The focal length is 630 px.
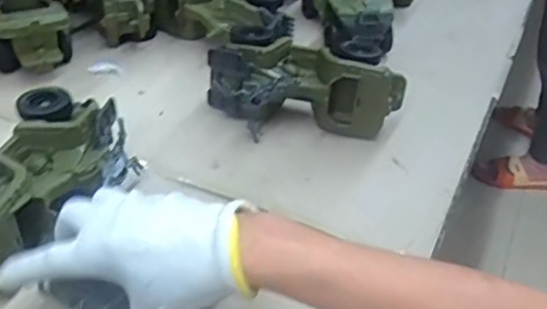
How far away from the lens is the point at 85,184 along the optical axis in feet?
1.682

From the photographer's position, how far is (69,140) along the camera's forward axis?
511 millimetres

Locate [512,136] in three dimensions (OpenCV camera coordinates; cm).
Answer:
(72.7, -5.5, 191.5)

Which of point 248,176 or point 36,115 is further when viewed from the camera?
point 248,176

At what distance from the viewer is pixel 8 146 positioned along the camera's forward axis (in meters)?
0.505

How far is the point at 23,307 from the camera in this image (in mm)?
449

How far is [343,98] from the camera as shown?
63.2 centimetres

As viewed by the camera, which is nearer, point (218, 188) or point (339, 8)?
point (218, 188)

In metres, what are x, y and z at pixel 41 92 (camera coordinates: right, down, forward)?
(-0.196, -0.052, 0.541)

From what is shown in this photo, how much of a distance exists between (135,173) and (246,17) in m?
0.264

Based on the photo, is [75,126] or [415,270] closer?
[415,270]

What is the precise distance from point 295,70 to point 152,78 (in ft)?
0.564

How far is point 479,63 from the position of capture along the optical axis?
96.6 cm

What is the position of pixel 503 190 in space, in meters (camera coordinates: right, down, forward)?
(0.634, 0.099, 1.735)

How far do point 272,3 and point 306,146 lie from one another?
7.77 inches

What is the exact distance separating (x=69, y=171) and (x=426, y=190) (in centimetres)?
31.8

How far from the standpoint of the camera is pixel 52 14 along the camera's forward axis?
2.277 feet

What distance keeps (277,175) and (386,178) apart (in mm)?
104

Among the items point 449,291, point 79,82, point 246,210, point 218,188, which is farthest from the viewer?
point 79,82

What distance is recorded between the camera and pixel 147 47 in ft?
2.596

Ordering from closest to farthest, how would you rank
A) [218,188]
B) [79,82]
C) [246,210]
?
1. [246,210]
2. [218,188]
3. [79,82]

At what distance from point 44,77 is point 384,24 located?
15.58 inches

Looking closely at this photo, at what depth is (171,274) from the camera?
0.376 m
